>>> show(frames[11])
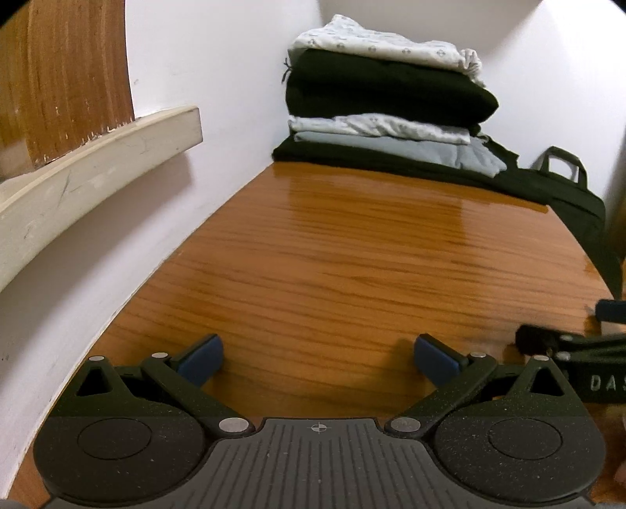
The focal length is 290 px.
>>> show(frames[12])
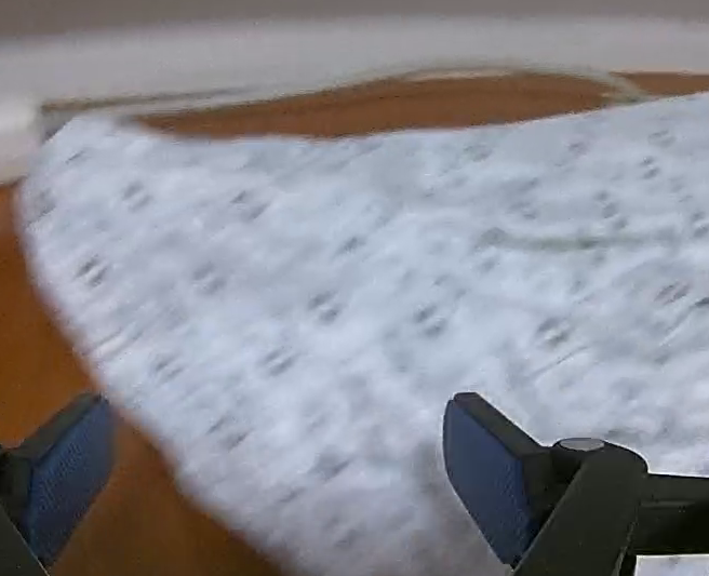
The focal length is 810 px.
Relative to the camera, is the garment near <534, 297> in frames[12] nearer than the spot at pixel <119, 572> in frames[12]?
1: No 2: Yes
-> 1
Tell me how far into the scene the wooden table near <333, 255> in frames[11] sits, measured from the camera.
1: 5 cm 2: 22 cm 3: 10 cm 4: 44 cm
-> 2
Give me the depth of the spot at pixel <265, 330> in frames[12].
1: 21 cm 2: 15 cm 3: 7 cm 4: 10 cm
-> 1
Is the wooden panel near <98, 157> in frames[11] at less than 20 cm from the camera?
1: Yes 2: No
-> 1
